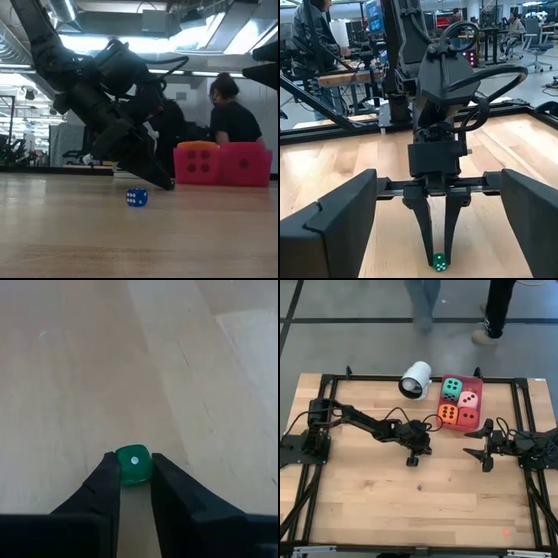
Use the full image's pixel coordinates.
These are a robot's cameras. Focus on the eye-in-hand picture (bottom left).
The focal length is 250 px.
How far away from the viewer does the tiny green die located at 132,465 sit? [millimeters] From the lens, the tiny green die located at 132,465 is about 108 mm away.
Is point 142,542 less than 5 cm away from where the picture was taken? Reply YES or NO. NO
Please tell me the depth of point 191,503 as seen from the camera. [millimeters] The distance between the lens and point 191,503 is 66 mm.
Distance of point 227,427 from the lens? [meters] Relative to the camera, point 227,427 sits at a depth of 0.134 m.
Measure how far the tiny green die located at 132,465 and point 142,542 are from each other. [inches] The distance from the tiny green die located at 132,465 to point 142,542 is 1.3 in.
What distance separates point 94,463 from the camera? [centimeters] In camera coordinates, point 94,463 has a depth of 11.8 cm.
